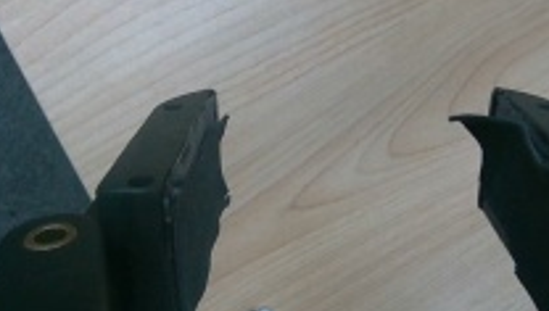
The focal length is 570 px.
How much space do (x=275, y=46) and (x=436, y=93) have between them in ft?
0.23

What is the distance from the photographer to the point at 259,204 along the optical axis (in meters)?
0.24

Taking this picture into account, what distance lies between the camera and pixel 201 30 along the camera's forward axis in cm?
24.6

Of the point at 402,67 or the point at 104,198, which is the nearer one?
the point at 104,198

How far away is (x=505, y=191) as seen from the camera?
103 mm

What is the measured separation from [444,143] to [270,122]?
73mm

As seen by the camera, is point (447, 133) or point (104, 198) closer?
point (104, 198)

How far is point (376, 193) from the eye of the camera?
23.7cm

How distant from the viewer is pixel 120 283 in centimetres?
8.3

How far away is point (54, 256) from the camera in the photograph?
0.240 feet

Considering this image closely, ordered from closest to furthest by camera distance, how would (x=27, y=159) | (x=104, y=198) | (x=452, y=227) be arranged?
(x=104, y=198)
(x=452, y=227)
(x=27, y=159)

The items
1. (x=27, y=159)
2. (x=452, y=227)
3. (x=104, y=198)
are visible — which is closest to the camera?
(x=104, y=198)

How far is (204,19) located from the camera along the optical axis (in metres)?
0.25

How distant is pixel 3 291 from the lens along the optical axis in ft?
0.22

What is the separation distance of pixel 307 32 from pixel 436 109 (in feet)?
0.21

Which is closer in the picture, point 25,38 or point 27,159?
point 25,38

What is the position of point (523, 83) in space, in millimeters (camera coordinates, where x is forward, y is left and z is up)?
(234, -105, 31)

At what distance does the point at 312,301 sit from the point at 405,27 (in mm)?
121

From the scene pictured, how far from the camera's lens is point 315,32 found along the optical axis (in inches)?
9.55

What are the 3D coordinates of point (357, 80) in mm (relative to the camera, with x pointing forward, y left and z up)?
(240, -35, 32)

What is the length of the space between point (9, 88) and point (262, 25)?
2.600ft

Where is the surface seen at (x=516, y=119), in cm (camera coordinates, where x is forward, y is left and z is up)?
(10.1, -4.4, 0.6)
